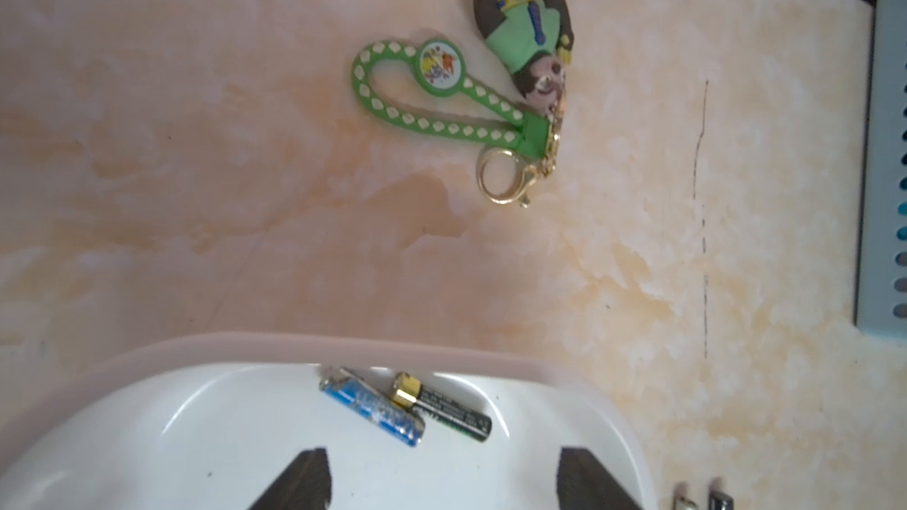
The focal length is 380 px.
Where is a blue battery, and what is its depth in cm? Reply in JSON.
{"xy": [341, 384], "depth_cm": 13.6}
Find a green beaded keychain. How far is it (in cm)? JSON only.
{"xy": [524, 138], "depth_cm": 17.0}
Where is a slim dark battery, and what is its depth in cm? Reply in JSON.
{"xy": [411, 396], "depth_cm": 14.5}
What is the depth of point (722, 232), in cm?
21.7
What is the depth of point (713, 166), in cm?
21.7
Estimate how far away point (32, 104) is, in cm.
12.2
